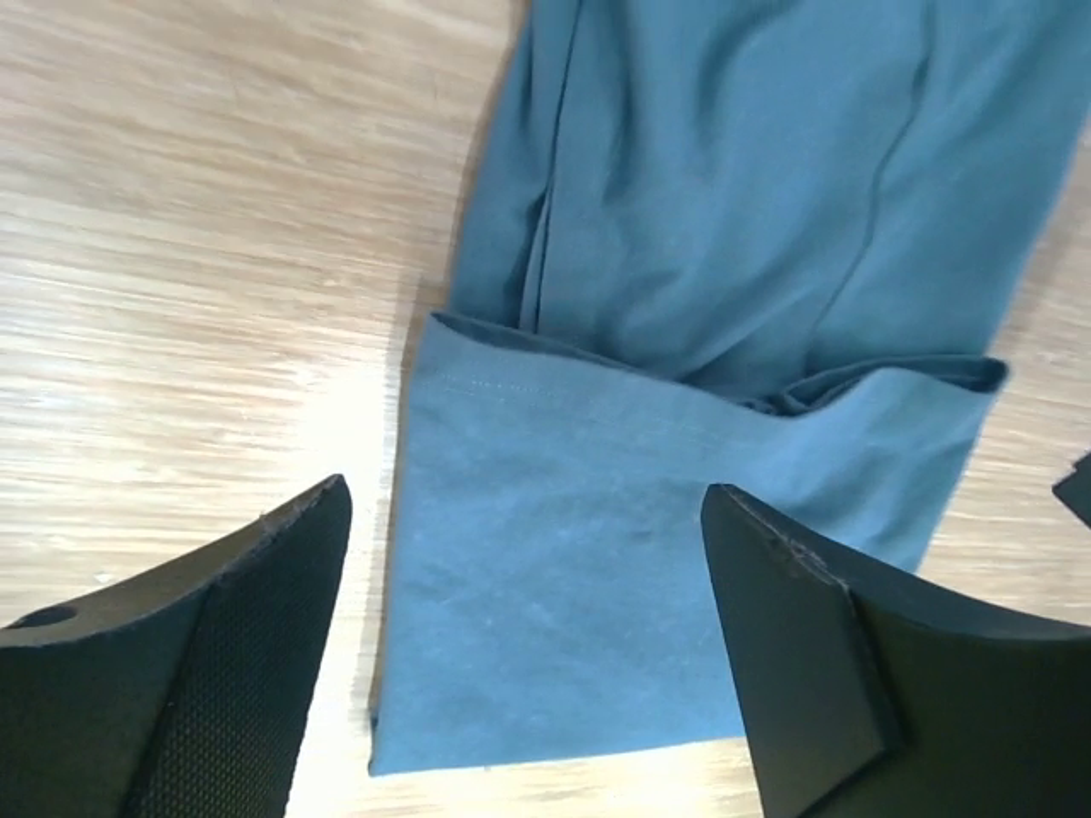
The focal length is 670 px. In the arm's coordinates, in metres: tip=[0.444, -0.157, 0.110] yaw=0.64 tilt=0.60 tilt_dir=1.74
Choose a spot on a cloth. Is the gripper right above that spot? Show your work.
Cloth: pixel (756, 217)
Where the gripper would land: (465, 392)
Offset right in the picture ≈ 0.110 m
Offset up in the picture ≈ 0.052 m
Picture right, in the arm's axes = (cos(yaw), sin(yaw)) = (cos(0.64), sin(0.64)) = (0.802, 0.597)
Picture up, in the arm's axes = (-sin(yaw), cos(yaw)) = (-0.597, 0.802)
Move = offset right × picture right + offset up × picture up = 0.110 × (0.802, 0.597) + 0.052 × (-0.597, 0.802) = (0.057, 0.107) m
Goal = tip + move = (0.444, -0.157) + (0.057, 0.107) = (0.501, -0.050) m
Length of the move = √(0.057² + 0.107²) = 0.121 m
Lined up (within 0.02 m)? 0.121 ≥ 0.02, so no
